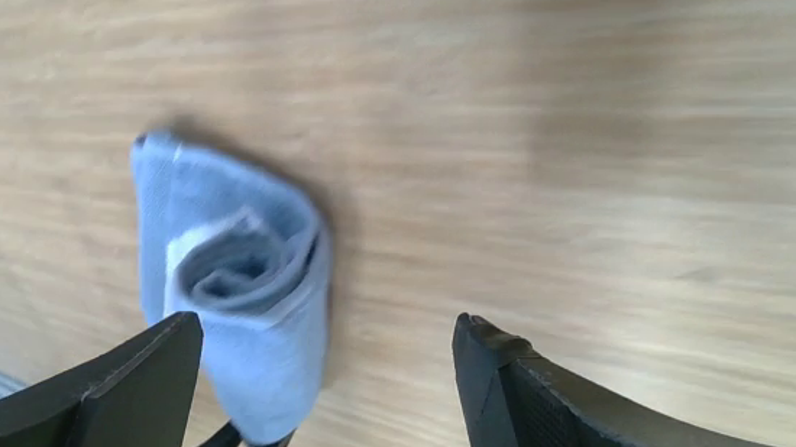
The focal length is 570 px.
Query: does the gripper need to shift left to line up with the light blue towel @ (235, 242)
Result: Yes
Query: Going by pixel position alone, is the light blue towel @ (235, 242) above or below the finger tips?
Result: Above
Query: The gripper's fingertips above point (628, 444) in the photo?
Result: Yes
